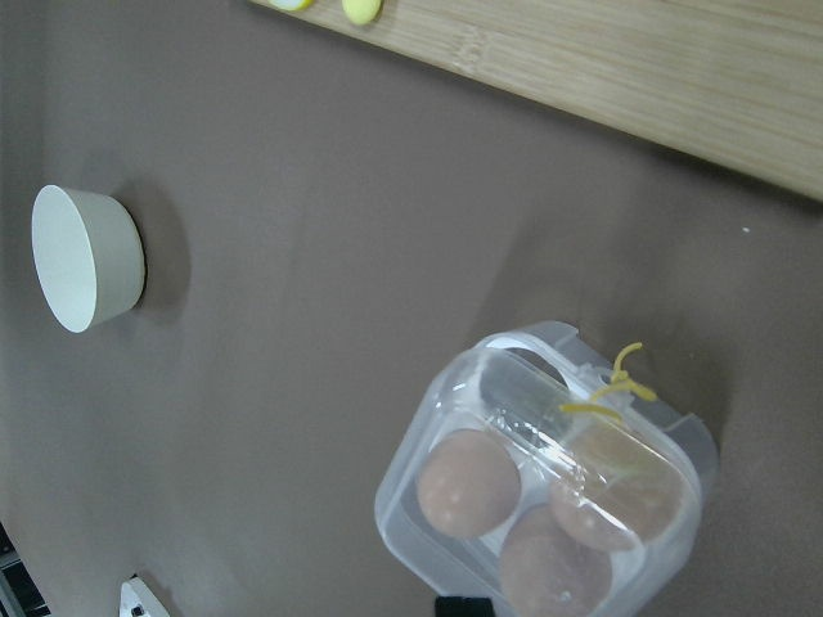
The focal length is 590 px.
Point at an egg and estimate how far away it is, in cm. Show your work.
Pixel: (470, 476)
Edge pixels: (430, 523), (504, 449)
Size in pixels = √((504 − 430)² + (523 − 449)²) = 105 px
True size ≈ 4.4 cm
Depth = focal length × true size ÷ size in pixels = 590 × 4.4 ÷ 105 = 24.7 cm
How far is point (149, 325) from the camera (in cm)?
50.5
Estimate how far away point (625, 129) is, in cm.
21.0
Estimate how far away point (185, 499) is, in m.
0.523
